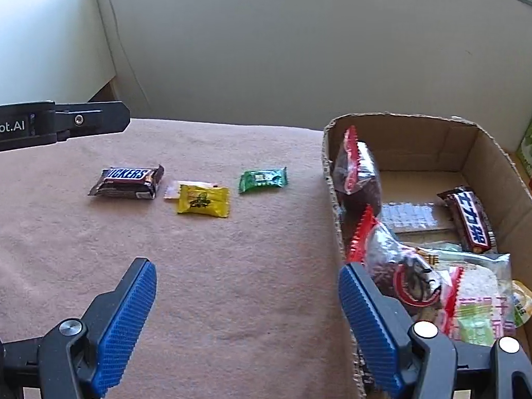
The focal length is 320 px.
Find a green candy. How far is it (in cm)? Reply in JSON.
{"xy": [252, 179], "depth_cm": 29.7}
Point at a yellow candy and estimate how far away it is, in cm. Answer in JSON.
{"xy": [195, 198], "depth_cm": 27.9}
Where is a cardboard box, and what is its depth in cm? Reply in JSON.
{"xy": [424, 156], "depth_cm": 27.8}
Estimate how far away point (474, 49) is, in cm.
53.2
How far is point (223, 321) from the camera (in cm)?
20.7
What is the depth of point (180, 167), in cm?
32.6
